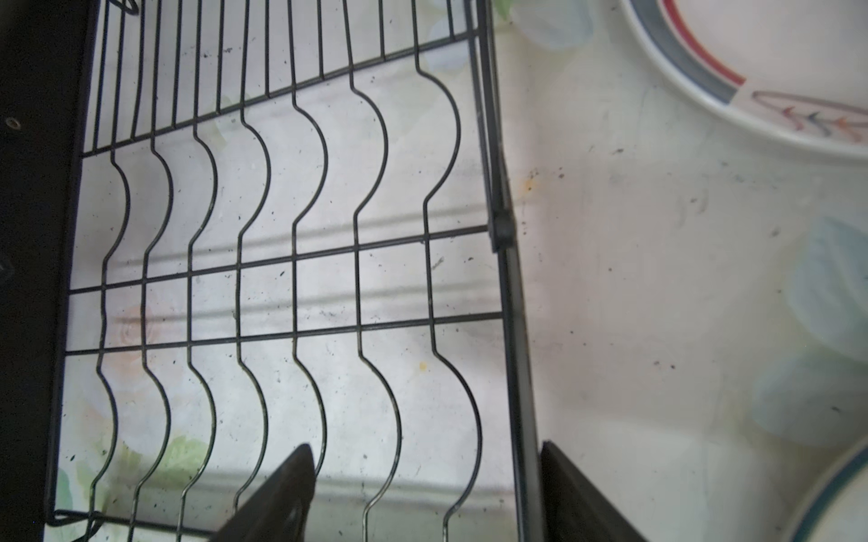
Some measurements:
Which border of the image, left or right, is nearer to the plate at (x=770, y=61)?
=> right
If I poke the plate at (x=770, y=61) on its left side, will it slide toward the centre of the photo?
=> no
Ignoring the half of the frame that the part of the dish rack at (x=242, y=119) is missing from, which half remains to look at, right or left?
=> left
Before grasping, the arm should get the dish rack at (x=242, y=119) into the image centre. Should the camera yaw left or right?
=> left
